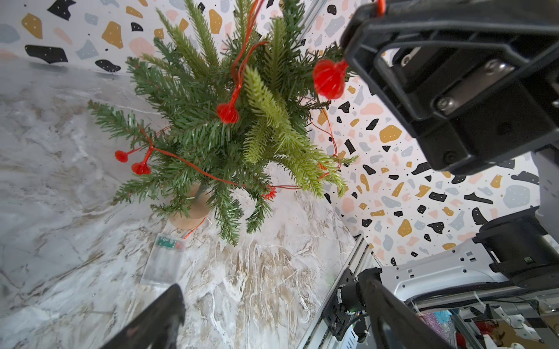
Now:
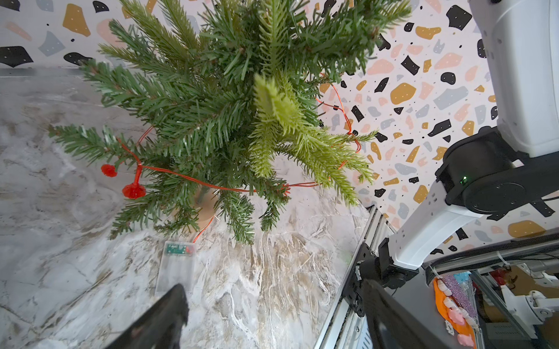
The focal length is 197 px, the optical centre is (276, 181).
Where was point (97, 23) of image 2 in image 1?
[130, 39]
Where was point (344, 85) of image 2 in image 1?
[339, 121]
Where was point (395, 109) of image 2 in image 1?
[383, 146]
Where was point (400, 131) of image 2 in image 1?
[387, 167]
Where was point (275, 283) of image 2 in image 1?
[257, 292]
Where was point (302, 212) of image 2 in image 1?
[290, 229]
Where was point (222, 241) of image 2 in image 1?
[211, 243]
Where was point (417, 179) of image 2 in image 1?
[401, 213]
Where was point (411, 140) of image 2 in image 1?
[397, 176]
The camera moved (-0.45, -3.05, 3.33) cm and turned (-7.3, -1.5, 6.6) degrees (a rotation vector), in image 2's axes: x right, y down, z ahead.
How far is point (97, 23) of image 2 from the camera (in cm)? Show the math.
In image 1: (130, 39)
Lens distortion: small, but non-square pixels can throw off triangulation
Depth by eye ≈ 39.7 cm
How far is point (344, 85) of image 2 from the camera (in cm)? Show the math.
In image 1: (339, 121)
Lens distortion: small, but non-square pixels can throw off triangulation
Depth by eye ≈ 69.0 cm
